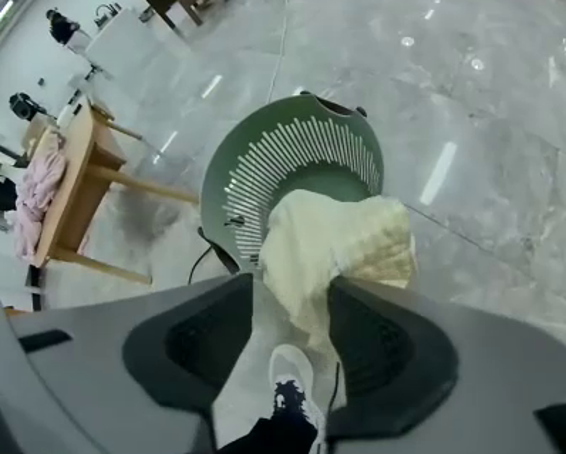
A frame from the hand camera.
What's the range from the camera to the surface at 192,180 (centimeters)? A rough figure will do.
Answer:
90 cm.
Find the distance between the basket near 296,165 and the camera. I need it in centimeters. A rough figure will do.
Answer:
61 cm or so.
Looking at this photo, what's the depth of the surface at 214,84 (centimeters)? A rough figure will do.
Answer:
Close to 100 cm.
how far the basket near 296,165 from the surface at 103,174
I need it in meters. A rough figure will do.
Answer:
0.57 m
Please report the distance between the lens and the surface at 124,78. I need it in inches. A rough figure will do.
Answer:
The camera is 74 in from the surface at 124,78.
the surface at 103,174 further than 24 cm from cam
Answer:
Yes.
